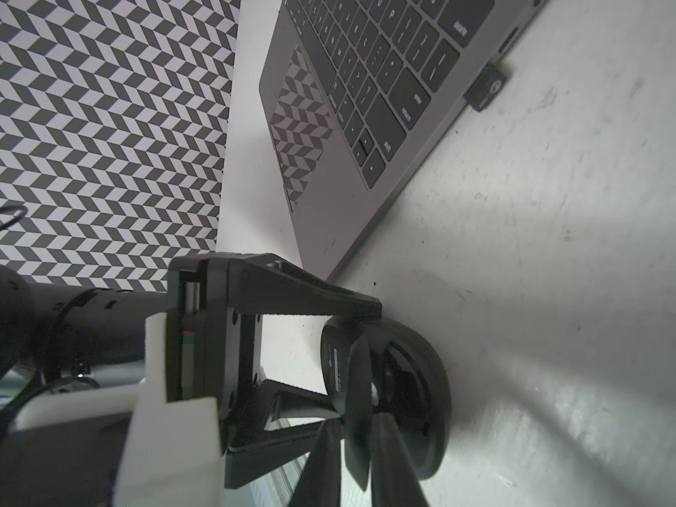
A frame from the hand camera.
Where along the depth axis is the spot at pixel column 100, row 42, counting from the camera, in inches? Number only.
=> 17.4
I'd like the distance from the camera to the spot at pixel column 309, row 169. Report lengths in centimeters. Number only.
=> 22.9
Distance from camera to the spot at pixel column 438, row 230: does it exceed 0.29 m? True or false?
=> False.
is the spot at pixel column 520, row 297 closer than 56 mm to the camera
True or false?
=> False.
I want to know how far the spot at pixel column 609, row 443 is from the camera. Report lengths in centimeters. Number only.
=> 8.5
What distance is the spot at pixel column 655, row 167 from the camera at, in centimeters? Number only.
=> 8.1
